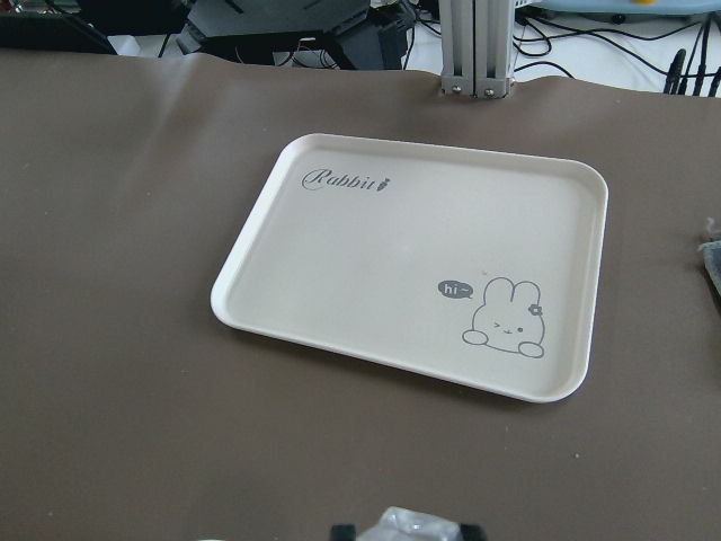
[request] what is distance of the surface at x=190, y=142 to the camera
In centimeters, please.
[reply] 58.1
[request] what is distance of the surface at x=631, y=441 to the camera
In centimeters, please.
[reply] 34.3
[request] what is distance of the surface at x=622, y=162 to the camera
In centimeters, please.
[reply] 45.8
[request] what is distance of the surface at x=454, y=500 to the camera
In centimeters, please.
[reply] 34.4
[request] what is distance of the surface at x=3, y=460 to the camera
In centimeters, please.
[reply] 42.1
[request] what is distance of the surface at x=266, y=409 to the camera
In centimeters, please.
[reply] 40.2
